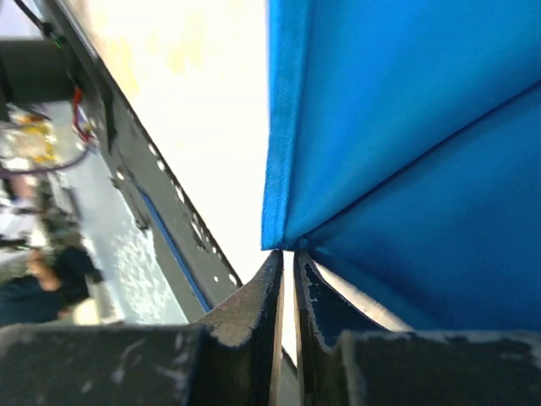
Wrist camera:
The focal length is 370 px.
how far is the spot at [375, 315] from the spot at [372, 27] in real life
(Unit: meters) 0.095 meters
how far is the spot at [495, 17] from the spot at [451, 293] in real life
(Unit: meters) 0.072 meters
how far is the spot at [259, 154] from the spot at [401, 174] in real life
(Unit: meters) 0.076 meters
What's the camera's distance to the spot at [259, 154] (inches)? 6.5 inches
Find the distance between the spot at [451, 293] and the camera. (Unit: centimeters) 10.2 centimeters
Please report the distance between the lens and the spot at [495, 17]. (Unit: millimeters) 72 millimeters
